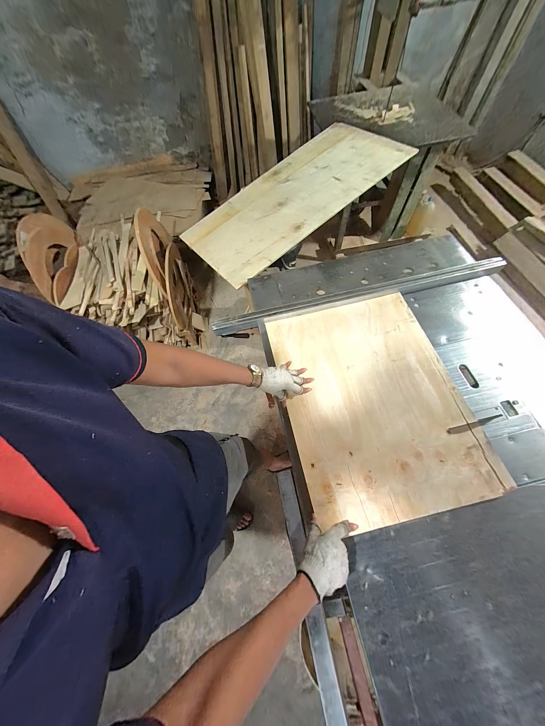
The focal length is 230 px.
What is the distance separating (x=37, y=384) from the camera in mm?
201

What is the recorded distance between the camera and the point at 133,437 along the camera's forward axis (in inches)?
11.52

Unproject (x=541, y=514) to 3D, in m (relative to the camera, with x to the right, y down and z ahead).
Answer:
(0.616, 0.348, 0.533)

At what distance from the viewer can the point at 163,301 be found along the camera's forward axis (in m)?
1.214

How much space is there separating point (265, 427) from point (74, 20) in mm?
2425

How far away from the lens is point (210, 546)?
0.448m

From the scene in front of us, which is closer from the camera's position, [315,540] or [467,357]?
[315,540]

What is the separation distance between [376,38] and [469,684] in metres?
2.358

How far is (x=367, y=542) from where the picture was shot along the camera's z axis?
53.7 centimetres

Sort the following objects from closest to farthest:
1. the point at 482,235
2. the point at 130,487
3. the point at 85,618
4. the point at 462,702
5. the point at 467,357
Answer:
the point at 85,618 → the point at 130,487 → the point at 462,702 → the point at 467,357 → the point at 482,235

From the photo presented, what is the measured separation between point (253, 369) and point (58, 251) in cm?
132.5

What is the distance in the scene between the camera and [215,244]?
1.058 meters

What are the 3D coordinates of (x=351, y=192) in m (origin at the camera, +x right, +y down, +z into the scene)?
(0.323, -0.701, 0.957)

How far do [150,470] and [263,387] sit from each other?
1.193ft

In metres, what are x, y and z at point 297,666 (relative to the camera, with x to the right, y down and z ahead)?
(0.098, 1.188, 0.912)

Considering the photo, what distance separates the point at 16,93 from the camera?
1560 millimetres

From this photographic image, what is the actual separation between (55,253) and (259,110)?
1641 millimetres

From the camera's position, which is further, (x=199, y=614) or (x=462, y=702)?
(x=199, y=614)

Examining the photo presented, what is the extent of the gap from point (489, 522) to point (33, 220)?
199.4 cm

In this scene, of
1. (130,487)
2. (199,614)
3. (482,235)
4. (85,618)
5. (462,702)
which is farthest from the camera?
(482,235)

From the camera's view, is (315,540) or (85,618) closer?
(85,618)

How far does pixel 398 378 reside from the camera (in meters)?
0.685

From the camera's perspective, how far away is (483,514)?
1.772 feet
